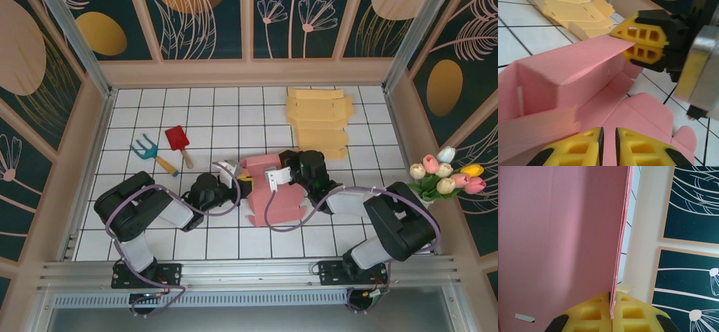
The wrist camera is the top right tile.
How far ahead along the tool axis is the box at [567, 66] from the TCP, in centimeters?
0.7
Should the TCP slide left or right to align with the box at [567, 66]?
left
